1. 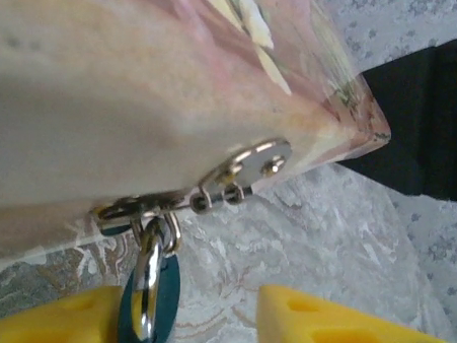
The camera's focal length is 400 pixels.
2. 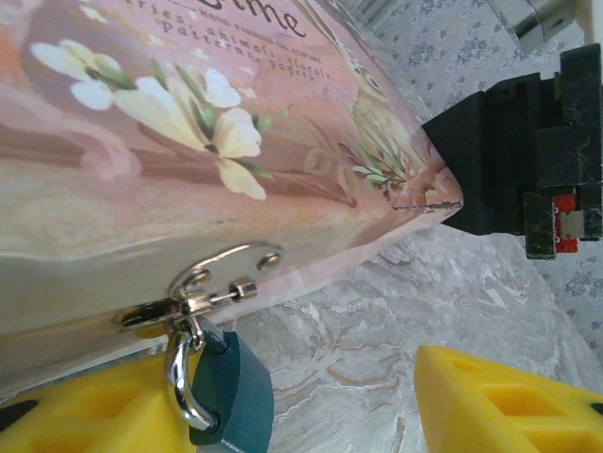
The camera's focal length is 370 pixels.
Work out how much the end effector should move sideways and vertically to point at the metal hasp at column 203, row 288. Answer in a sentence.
Pointing the fingers straight at the metal hasp at column 203, row 288 calls for a shift of 1.9 cm left and 3.4 cm up.
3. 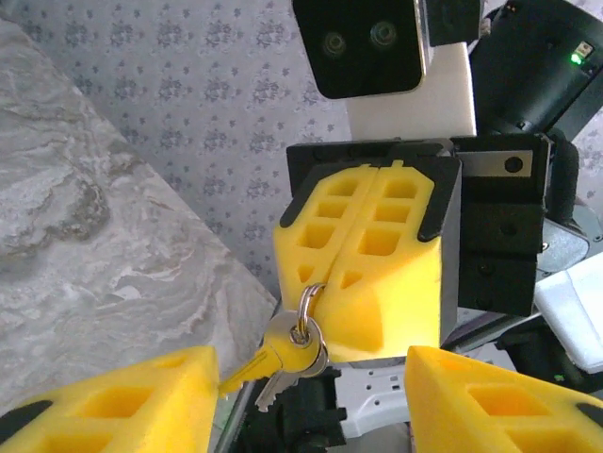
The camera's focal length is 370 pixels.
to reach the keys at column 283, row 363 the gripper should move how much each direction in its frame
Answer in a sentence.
The fingertips will meet the keys at column 283, row 363 after a gripper-frame move of 0.7 cm left, 0.1 cm up and 0.0 cm back.
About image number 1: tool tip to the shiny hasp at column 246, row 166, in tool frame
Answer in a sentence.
My fingers reach the shiny hasp at column 246, row 166 once I move 0.9 cm right, 4.0 cm up and 0.7 cm back.
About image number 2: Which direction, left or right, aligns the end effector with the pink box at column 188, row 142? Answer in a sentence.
Relative to the gripper, the pink box at column 188, row 142 is on the left.
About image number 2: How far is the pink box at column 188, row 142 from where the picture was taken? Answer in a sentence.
The distance from the camera to the pink box at column 188, row 142 is 5.9 cm.
